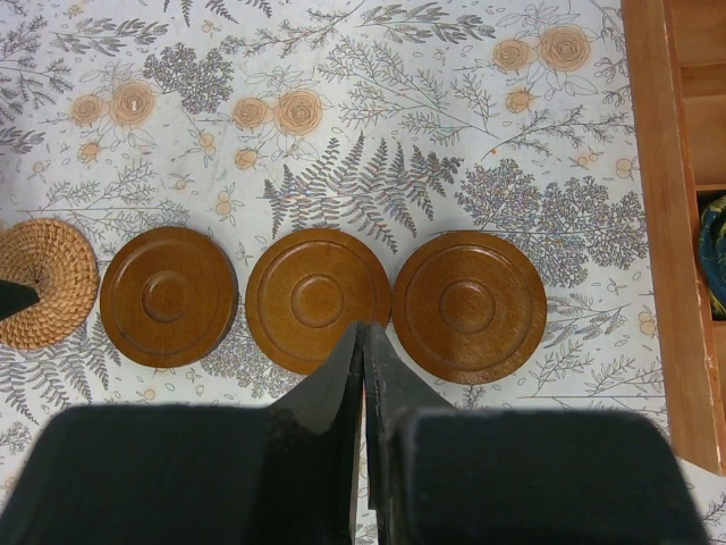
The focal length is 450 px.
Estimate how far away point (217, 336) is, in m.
0.331
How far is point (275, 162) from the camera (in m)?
0.356
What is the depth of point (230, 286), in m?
0.335
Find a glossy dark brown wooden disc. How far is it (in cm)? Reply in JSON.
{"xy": [470, 303], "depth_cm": 32.0}
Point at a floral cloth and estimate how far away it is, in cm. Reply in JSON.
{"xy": [245, 122], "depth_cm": 36.2}
